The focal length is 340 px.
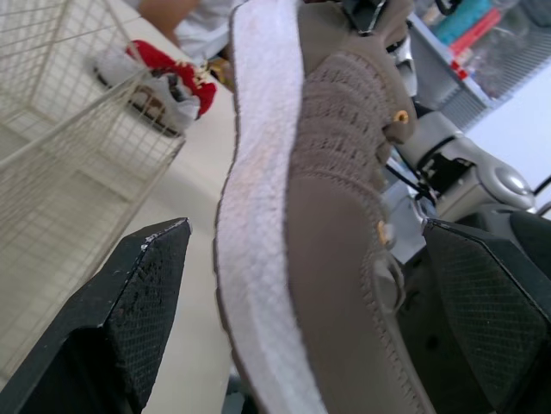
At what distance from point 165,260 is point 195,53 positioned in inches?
38.40

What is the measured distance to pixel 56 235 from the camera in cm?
29.6

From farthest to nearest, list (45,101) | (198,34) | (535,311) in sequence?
(198,34) > (45,101) > (535,311)

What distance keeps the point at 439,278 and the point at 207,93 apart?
1.702 ft

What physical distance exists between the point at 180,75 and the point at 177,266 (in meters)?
0.504

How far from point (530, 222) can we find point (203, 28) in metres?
0.915

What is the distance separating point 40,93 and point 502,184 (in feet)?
1.617

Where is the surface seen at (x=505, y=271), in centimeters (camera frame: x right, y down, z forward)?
(4.6, 1.4, 6.8)

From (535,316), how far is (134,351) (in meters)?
0.075

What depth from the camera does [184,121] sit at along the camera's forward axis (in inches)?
19.04

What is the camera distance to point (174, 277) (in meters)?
0.088

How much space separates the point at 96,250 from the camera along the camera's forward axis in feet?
1.032

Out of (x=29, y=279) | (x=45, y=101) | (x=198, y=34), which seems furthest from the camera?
(x=198, y=34)

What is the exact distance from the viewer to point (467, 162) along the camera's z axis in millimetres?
324

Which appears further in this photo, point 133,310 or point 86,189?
point 86,189

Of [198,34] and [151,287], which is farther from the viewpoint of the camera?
[198,34]

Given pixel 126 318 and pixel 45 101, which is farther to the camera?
pixel 45 101

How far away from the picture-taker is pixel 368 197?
0.130 m

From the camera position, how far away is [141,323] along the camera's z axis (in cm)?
6.8

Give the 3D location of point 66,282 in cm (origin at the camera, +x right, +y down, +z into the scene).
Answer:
(-17.8, 6.6, 27.9)

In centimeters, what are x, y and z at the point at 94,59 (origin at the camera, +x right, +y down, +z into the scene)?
(-26.2, -20.4, 47.4)

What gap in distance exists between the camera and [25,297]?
0.252 m

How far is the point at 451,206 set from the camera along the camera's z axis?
32.1 centimetres
